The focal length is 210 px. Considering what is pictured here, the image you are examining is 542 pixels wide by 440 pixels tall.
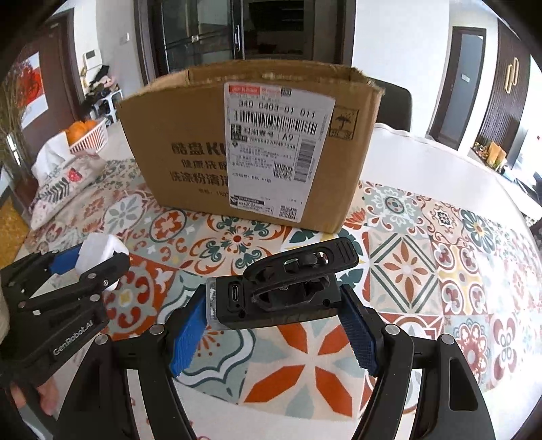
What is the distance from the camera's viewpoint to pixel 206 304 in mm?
97

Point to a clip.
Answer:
(281,291)

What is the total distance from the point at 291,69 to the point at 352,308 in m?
0.270

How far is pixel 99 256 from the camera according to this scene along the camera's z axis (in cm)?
12.2

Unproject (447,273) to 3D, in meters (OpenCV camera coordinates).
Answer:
(0.207, 0.048, 0.182)

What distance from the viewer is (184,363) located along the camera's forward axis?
0.215ft

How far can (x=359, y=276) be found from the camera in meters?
0.188

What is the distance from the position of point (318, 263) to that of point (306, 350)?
0.342 feet

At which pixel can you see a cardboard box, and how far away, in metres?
(251, 146), 0.154 metres

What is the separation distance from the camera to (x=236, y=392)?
0.125 meters

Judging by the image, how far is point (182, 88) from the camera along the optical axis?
11.9 cm

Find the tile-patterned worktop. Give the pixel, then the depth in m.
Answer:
(423, 271), 0.187 m

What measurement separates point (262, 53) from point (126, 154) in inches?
123.63

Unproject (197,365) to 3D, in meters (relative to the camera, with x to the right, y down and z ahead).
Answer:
(-0.062, 0.107, 0.137)

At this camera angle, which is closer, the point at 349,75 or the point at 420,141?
the point at 349,75

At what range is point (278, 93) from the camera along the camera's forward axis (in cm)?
11.5

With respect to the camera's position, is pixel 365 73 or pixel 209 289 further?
pixel 365 73

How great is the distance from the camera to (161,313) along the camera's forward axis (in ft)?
0.536

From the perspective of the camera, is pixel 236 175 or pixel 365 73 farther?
pixel 365 73

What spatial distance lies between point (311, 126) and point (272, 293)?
111 millimetres
